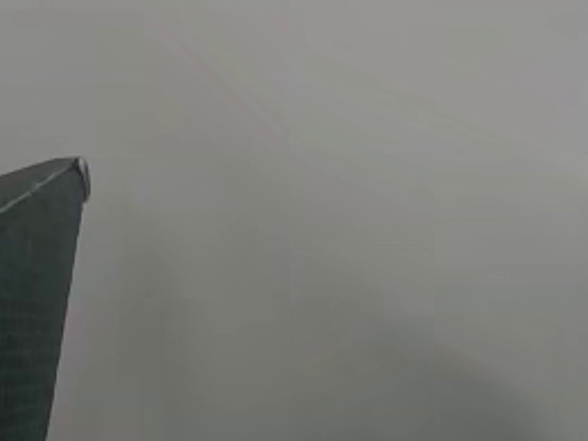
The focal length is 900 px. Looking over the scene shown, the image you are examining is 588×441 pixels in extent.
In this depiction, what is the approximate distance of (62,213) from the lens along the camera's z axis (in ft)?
0.30

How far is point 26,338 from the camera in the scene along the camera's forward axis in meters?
0.08

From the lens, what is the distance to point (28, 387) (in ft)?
0.27

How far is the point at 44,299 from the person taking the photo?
86 millimetres

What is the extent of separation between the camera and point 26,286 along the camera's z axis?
0.265ft
